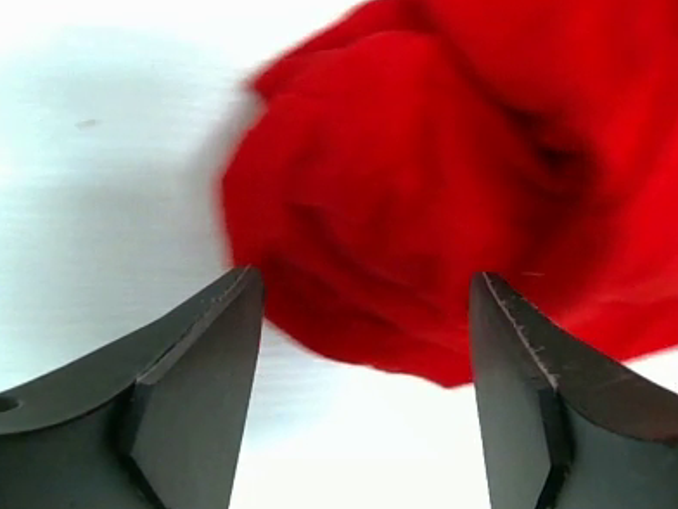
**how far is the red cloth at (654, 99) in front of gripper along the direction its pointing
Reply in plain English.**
0.030 m more.

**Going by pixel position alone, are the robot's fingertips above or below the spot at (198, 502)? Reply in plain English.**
In the picture, the robot's fingertips are above the spot at (198, 502).

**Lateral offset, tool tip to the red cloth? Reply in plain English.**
Best guess: 0.063 m right.

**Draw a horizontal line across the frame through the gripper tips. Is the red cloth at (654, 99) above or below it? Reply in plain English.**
The red cloth at (654, 99) appears above the gripper tips in the frame.

